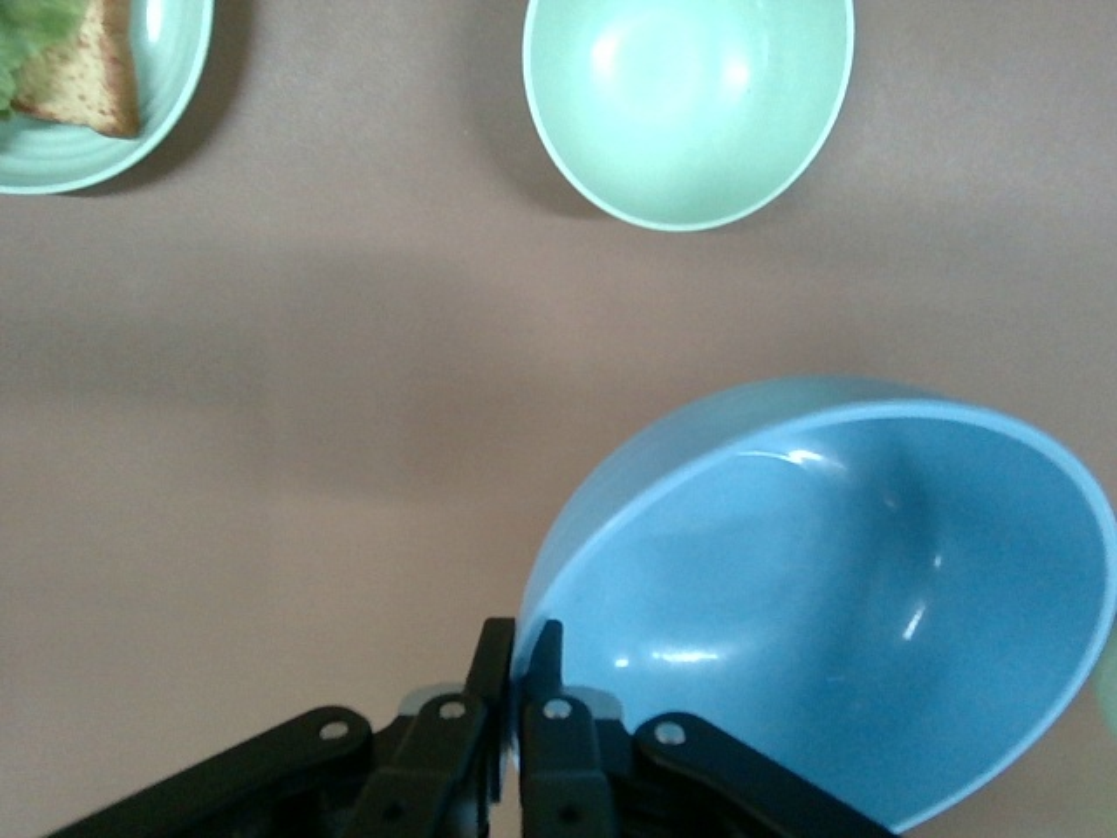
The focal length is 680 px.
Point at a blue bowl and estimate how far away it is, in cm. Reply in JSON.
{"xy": [856, 571], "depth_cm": 18.7}
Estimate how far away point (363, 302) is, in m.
0.357
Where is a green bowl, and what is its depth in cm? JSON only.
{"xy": [681, 112], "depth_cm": 32.0}
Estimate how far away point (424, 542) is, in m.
0.415
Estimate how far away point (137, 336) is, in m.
0.357
